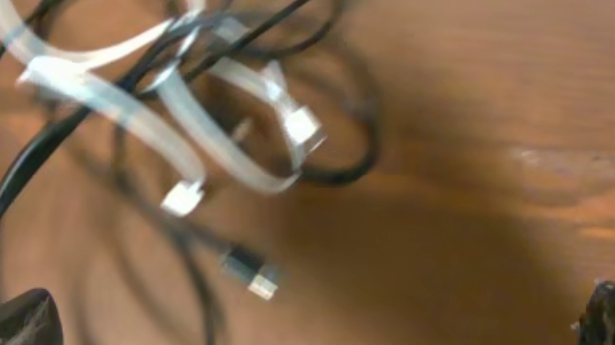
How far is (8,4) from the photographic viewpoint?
0.317 meters

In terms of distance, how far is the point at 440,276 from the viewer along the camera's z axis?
28.9 cm

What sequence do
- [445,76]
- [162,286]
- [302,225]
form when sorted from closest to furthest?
1. [162,286]
2. [302,225]
3. [445,76]

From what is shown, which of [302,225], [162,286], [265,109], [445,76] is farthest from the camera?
[445,76]

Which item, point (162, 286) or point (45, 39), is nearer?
point (162, 286)

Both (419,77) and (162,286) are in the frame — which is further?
(419,77)

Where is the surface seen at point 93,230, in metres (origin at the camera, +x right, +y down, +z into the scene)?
(-0.112, 0.030, 0.274)

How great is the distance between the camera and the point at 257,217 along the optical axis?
288 millimetres

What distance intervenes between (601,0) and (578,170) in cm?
14.9

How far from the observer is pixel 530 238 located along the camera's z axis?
0.305m

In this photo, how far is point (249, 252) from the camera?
0.280m

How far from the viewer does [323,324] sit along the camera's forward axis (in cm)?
27.2

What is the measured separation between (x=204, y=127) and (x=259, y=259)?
3.28 inches

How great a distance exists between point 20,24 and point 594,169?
0.368 meters

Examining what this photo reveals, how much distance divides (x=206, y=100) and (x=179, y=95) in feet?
0.054

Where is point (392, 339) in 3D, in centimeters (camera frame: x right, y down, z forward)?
(4.4, 8.7, 27.4)

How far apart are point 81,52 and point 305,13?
0.143 meters

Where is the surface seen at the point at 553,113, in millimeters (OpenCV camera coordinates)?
(162, -39, 340)

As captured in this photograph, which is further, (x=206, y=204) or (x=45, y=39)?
(x=45, y=39)

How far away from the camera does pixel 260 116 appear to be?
1.020ft

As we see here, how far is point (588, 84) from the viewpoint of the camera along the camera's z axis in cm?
35.3

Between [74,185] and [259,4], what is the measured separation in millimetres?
162

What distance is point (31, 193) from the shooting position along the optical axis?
277mm
